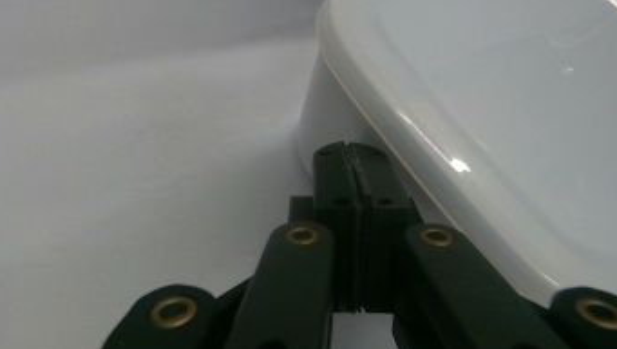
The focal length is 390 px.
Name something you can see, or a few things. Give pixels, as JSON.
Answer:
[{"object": "container", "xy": [514, 123]}]

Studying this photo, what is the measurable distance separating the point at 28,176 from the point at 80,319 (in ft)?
0.16

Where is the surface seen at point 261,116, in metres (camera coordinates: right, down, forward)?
(-0.018, -0.023, 0.154)

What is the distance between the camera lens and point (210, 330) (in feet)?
0.19

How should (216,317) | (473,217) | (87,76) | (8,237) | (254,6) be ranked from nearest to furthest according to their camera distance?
(216,317) → (473,217) → (8,237) → (87,76) → (254,6)

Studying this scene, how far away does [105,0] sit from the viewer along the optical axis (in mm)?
167

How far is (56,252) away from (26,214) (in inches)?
0.63

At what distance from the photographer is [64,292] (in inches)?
4.25

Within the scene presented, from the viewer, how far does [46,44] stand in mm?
150

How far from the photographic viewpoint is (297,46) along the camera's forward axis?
0.18 m

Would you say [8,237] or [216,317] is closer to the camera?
[216,317]

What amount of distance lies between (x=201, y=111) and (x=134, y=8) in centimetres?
6.1

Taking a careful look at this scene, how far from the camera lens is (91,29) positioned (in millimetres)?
158

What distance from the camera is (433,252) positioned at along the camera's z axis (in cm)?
7.3

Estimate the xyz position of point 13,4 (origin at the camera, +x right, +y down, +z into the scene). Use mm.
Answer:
(-114, -66, 156)

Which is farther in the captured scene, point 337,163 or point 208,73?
point 208,73

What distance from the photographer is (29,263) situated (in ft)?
0.36
